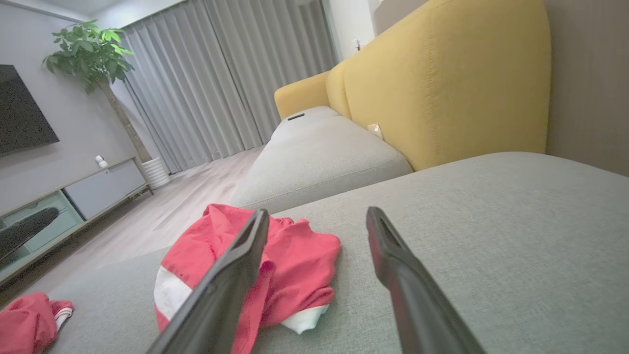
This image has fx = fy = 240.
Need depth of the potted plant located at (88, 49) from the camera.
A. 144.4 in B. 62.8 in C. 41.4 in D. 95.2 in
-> D
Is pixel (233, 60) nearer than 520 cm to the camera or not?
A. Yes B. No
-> A
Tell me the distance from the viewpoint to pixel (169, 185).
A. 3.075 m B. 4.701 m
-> A
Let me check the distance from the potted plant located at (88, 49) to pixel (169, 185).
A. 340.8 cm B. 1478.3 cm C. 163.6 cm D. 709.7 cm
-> C
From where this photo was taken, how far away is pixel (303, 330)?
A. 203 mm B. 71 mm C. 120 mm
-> A
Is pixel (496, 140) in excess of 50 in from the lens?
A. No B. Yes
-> A
